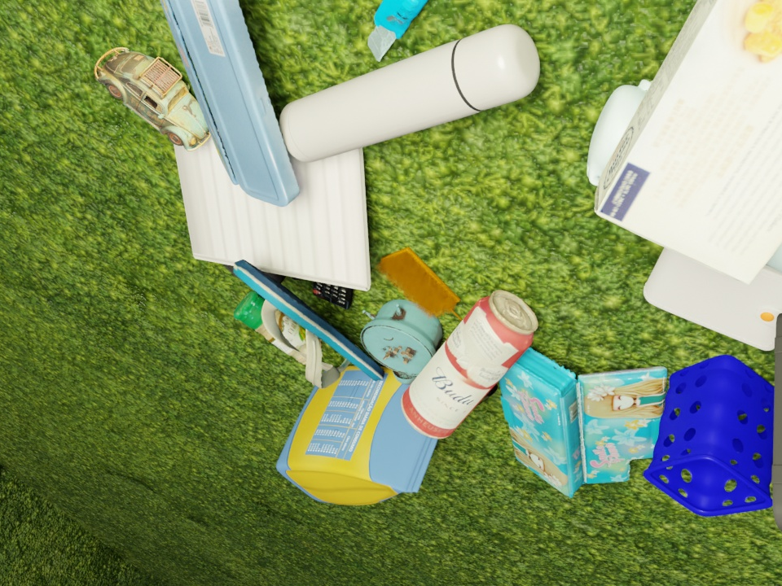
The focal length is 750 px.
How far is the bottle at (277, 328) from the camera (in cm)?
93.0
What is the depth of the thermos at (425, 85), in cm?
56.3
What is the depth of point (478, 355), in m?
0.72
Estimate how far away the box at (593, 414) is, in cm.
82.1
